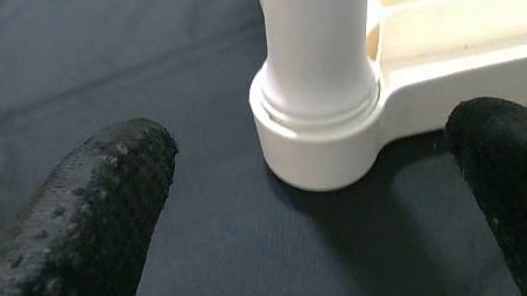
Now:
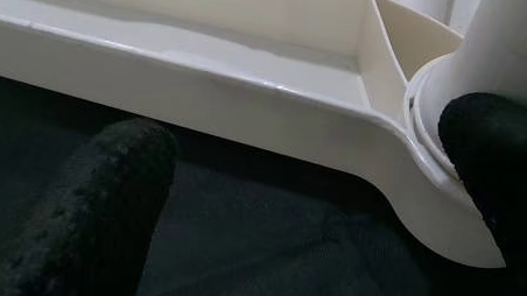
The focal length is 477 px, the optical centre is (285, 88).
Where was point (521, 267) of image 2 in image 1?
on the gripper
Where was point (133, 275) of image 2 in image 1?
on the gripper
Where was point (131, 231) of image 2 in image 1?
on the gripper
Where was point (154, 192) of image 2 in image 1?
on the gripper
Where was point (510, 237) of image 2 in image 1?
on the gripper
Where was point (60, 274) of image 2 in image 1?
on the gripper
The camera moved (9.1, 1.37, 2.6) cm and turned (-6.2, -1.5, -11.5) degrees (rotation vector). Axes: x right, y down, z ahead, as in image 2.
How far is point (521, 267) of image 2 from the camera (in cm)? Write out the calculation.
Match in image 1: it moves with the camera, so can't triangulate
Depth ≈ 7.3 cm
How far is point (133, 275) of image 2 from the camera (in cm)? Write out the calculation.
Match in image 1: it moves with the camera, so can't triangulate
Depth ≈ 7.4 cm
